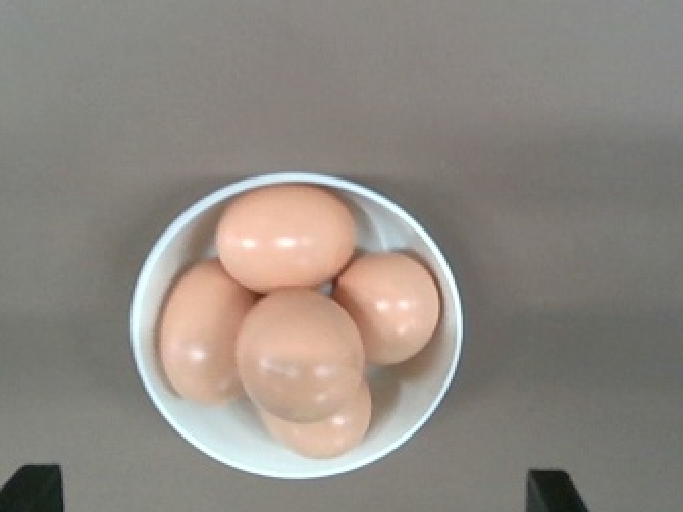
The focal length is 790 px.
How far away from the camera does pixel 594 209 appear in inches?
12.75

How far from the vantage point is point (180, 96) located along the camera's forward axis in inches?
11.99

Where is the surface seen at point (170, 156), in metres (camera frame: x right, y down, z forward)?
(-0.068, -0.040, 0.312)

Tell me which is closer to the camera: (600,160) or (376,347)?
(376,347)

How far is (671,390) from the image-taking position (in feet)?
1.153

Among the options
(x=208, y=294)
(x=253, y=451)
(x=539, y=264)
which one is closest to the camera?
(x=208, y=294)

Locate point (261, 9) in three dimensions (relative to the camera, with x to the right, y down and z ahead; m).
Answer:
(-0.030, -0.094, 0.295)

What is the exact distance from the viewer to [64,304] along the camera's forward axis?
1.084 feet

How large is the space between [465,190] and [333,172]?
54mm

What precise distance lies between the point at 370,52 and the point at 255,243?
89 mm

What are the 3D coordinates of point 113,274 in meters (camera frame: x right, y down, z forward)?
(-0.094, 0.007, 0.327)

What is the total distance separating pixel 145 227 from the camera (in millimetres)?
321

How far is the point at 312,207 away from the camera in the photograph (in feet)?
0.910

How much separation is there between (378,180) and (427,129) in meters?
0.028

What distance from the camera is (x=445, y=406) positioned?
35.1 cm

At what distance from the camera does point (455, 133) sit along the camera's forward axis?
1.024 ft

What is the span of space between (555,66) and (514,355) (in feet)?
0.407

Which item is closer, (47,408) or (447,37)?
(447,37)

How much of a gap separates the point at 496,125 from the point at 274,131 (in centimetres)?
8.8

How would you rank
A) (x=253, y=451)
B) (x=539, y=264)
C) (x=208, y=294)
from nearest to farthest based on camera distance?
(x=208, y=294), (x=253, y=451), (x=539, y=264)

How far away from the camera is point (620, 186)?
321 mm

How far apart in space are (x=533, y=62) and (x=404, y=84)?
0.051 meters
